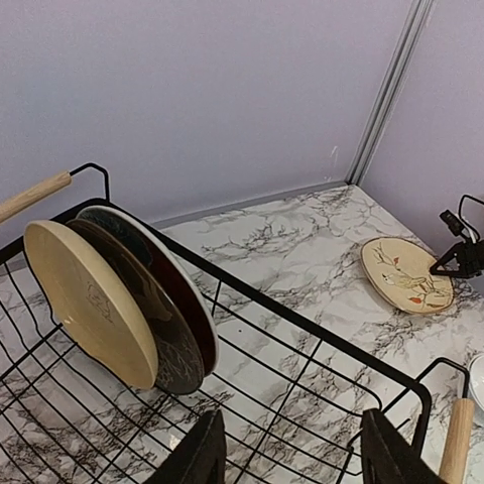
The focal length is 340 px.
Going by the image alone, is the tan plate at pixel 98,312 on the right or the left of the dark plate at pixel 178,355? -> left
Would a 35 centimetres advance along the gripper axis move the fingertips beyond the level of the dark plate at pixel 178,355? Reply YES or NO. -> YES.
Along the gripper's pointing axis, does a displacement of 49 centimetres leave the fingertips short of the plane level with the tan plate at pixel 98,312? Reply YES or NO. -> NO.
